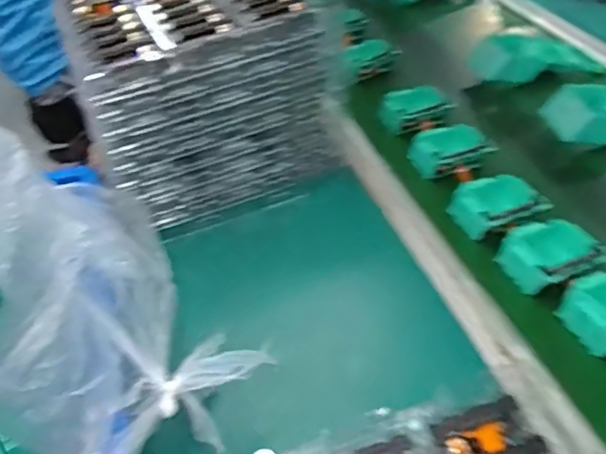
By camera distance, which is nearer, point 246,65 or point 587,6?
point 246,65

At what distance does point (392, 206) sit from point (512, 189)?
132 mm

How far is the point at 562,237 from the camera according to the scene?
58.8 centimetres

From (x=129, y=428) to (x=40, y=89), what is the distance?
1294mm

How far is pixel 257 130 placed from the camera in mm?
653

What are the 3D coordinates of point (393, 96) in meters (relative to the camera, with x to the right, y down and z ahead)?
(0.124, -0.179, 0.821)

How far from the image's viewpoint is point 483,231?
619 mm

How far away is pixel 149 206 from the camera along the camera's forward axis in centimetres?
64.6

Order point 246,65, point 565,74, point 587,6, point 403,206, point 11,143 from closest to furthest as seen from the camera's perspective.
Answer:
point 11,143
point 246,65
point 403,206
point 565,74
point 587,6

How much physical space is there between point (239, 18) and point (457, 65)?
0.714m

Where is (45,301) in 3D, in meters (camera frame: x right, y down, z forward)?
(-0.179, 0.052, 0.417)

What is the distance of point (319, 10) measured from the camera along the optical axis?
635 mm

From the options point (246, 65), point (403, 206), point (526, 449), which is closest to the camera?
point (526, 449)

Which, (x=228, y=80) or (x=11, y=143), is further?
(x=228, y=80)

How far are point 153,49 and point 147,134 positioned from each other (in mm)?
86

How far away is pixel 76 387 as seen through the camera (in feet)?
1.347

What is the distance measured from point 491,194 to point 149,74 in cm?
37.4

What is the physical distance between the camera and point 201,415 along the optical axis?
0.471 metres

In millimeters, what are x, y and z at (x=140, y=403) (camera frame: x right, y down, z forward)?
(-123, 134, 454)

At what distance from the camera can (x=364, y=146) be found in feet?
2.399

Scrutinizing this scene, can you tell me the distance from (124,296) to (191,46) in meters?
0.259

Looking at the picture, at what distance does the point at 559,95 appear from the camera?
30.35 inches

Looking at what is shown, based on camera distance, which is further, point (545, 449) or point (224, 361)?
point (224, 361)
